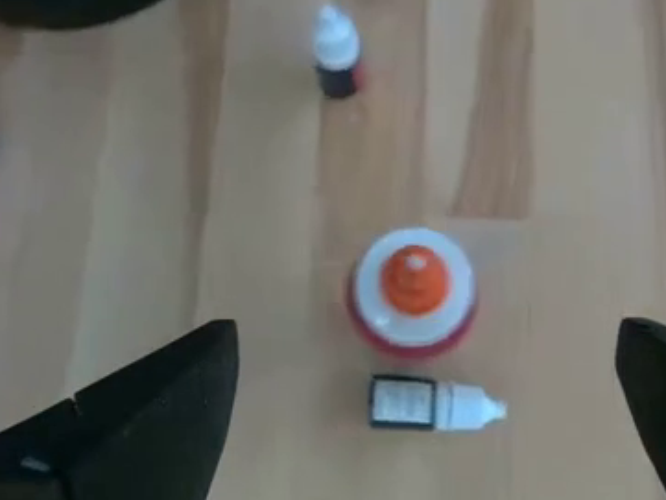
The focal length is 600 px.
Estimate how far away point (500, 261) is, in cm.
23.5
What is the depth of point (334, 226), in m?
0.239
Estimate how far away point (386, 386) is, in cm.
21.1
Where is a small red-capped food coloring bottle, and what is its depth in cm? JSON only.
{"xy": [338, 39], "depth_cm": 21.7}
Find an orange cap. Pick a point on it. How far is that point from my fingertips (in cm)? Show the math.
Where the fingertips would meet: pixel (445, 351), depth ≈ 10.9 cm
Orange cap: pixel (416, 279), depth ≈ 13.0 cm
Ahead = object depth - fingertip depth = 13.0 - 10.9 = 2.1 cm
Right of the fingertips ≈ -0.4 cm
Down from the fingertips ≈ -1.2 cm
Total distance = sqrt(ahead^2 + right^2 + down^2) = sqrt(2.1^2 + (-0.4)^2 + (-1.2)^2) = 2.5 cm
